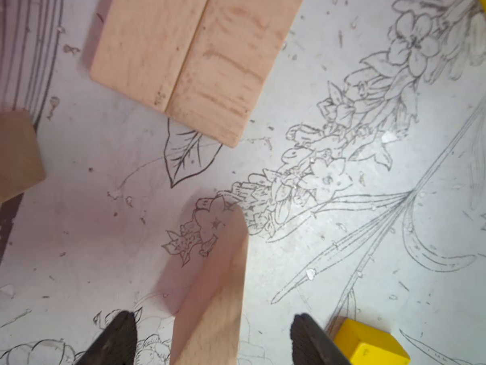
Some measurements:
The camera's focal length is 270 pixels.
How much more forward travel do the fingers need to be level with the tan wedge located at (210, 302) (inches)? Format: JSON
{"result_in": 0.4}

